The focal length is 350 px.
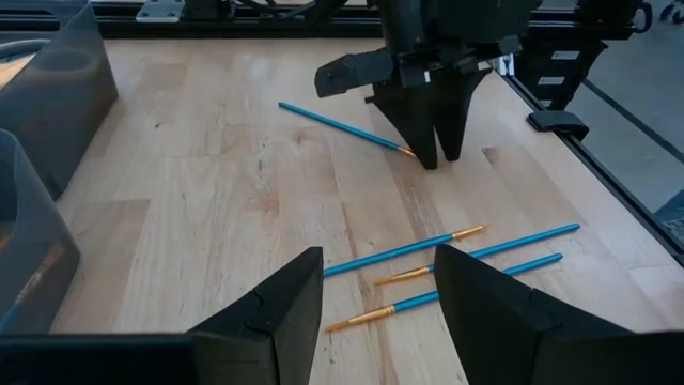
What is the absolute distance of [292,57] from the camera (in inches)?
16.71

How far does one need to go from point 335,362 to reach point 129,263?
14.2 centimetres

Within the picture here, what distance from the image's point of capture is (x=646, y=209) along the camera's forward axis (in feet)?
0.925

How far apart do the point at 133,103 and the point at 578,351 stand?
1.289 ft

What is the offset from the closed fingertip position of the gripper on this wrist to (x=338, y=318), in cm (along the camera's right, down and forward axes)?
(-1.4, 5.2, 9.1)

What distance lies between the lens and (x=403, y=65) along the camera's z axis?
0.246m

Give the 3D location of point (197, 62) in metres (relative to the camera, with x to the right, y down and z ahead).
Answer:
(-0.172, -0.156, 0.402)

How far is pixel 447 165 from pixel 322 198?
11.6 centimetres

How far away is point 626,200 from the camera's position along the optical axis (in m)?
0.287

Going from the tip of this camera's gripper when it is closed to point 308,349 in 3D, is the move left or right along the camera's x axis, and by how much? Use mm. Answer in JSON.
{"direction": "left", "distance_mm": 19}

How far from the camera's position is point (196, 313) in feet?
0.647

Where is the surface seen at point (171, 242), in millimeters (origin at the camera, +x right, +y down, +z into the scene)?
(-115, 31, 229)

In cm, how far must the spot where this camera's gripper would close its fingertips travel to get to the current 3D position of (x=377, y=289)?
11.4

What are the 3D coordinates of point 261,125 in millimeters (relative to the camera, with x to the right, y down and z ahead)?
(-78, -66, 325)

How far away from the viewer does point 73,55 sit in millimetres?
265

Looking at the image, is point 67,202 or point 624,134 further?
point 624,134

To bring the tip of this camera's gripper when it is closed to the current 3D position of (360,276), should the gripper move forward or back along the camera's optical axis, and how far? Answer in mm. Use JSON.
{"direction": "forward", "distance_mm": 112}

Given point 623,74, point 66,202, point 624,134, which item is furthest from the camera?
point 623,74

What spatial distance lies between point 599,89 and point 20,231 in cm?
259.5

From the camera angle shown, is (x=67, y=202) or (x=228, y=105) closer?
(x=67, y=202)

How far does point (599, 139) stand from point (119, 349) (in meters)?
2.121

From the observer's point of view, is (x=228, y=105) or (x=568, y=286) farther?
(x=228, y=105)

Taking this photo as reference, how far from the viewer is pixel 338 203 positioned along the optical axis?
0.263m

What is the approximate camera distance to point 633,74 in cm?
222.7

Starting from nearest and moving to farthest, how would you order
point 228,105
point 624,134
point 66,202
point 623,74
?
1. point 66,202
2. point 228,105
3. point 624,134
4. point 623,74

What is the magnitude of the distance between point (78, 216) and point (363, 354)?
215mm

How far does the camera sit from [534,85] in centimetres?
56.4
